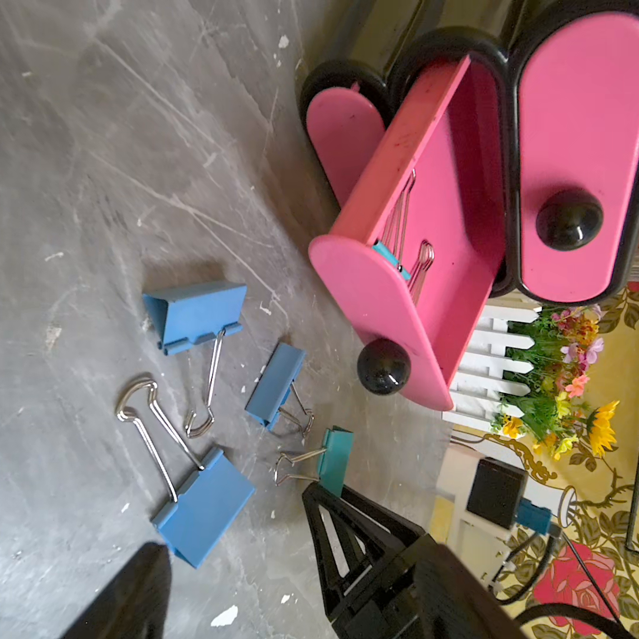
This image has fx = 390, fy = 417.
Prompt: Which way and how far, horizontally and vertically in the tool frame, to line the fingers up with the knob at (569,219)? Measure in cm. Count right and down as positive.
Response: 15.4, -4.7

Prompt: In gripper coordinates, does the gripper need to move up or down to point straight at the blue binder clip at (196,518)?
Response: down

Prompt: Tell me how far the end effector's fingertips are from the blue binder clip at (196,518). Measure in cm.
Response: 13.3

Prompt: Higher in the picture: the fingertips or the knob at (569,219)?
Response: the knob at (569,219)

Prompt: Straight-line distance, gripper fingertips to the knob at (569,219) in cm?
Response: 22.6

